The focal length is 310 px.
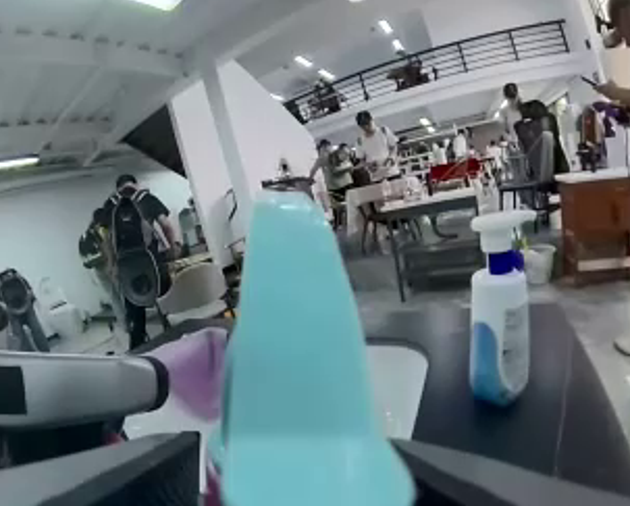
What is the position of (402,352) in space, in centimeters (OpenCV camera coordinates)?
(12.6, 14.0, 42.8)

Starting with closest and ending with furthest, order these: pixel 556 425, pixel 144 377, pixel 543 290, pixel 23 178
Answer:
pixel 144 377
pixel 556 425
pixel 543 290
pixel 23 178

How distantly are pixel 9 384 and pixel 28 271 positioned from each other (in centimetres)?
568.5

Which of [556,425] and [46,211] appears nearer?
[556,425]

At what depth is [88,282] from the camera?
4.531 m

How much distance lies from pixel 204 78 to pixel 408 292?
293.6cm

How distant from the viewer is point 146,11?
6.860ft

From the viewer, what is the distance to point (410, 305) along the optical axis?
2.390 meters

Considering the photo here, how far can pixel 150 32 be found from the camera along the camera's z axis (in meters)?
2.399

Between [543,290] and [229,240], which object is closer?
[543,290]

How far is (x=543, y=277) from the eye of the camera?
210.7 cm

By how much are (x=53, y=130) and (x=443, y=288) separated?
14.686ft

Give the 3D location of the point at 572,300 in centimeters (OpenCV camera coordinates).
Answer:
(171.5, 27.8, 178.8)

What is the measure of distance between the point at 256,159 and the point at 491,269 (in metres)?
3.588

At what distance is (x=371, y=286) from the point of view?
117.63 inches

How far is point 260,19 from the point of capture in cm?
258.2

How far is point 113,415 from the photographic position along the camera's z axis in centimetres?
10.8

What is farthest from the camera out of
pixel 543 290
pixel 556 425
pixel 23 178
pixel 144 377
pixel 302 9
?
pixel 23 178

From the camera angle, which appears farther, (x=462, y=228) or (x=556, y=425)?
(x=462, y=228)

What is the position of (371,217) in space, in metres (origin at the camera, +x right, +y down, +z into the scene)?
(0.542, -0.343, 3.036)

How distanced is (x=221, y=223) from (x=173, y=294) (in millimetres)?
2304

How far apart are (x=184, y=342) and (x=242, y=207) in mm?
2806

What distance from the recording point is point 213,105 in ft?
9.984
